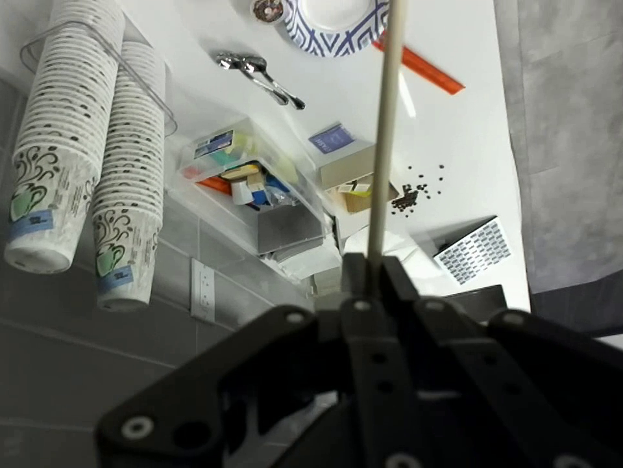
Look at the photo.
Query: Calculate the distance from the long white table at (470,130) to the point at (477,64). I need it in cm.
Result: It's about 17.5 centimeters.
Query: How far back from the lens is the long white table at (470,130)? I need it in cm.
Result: It's about 95.2 centimeters away.
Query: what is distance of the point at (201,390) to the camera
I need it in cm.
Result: I'd say 9.2 centimeters.
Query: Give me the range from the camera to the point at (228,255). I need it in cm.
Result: Somewhere near 99.8 centimeters.
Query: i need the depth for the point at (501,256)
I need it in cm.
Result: Close to 145.6 centimeters.
